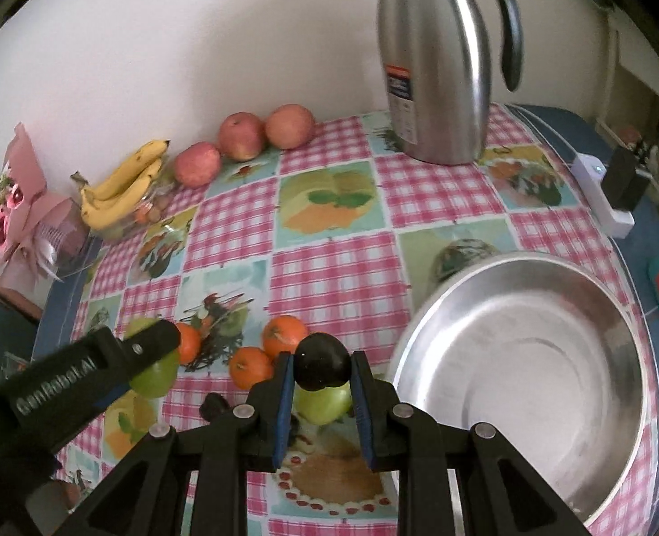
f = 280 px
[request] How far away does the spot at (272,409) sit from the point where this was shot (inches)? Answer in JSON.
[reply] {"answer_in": 3.1}
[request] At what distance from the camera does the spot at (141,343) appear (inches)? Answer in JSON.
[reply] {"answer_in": 4.3}
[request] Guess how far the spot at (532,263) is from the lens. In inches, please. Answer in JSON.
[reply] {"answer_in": 6.9}
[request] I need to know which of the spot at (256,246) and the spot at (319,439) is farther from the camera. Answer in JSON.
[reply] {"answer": "spot at (256,246)"}
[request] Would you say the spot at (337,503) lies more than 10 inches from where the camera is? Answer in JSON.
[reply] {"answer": false}
